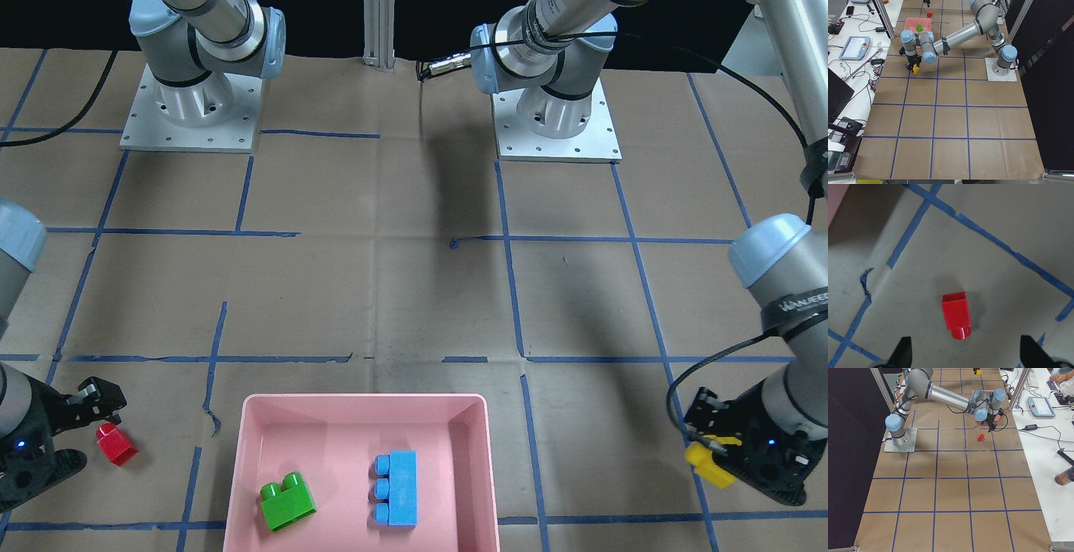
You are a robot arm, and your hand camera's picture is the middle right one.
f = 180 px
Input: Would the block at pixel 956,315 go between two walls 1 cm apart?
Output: No.
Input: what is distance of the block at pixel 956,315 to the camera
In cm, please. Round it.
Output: 22 cm.
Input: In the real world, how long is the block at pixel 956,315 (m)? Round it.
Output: 0.06 m.
